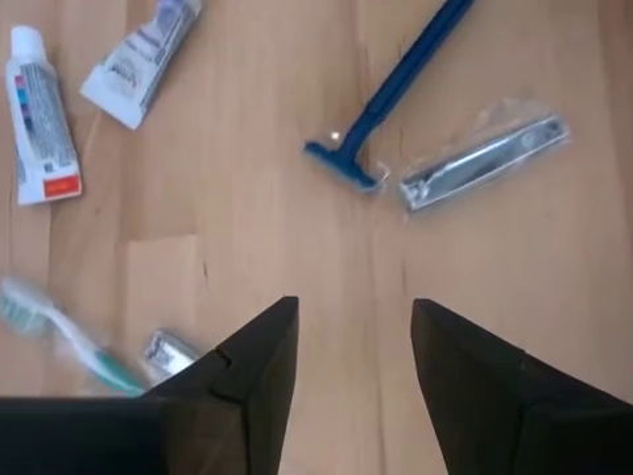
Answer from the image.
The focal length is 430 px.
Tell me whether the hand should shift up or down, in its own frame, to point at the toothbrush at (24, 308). down
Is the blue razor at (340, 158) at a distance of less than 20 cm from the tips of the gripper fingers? yes
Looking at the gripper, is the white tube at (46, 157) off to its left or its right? left
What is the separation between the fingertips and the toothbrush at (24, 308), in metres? 0.209 m
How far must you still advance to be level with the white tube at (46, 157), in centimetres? 14.6 cm
